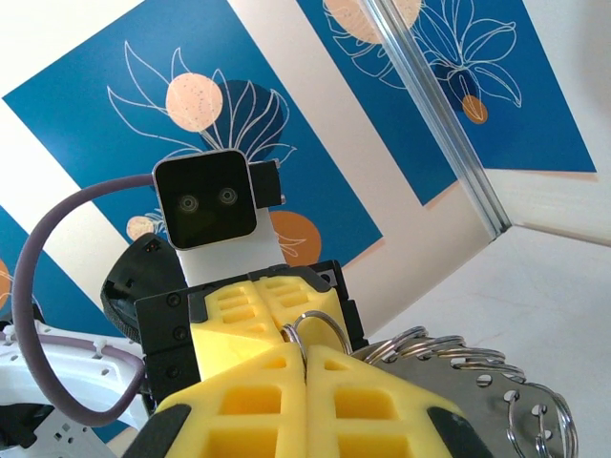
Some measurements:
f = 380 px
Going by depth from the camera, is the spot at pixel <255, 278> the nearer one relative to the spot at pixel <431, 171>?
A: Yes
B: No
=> A
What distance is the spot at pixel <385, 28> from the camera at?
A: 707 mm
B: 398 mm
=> A
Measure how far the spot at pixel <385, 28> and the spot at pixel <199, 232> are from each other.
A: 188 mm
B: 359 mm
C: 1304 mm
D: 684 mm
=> D
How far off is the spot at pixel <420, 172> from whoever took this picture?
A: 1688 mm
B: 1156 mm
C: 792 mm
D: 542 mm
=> C
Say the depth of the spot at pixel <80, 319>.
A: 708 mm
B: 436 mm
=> A
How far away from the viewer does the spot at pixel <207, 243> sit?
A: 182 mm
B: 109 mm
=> A
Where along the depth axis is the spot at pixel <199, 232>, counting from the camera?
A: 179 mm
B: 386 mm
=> A
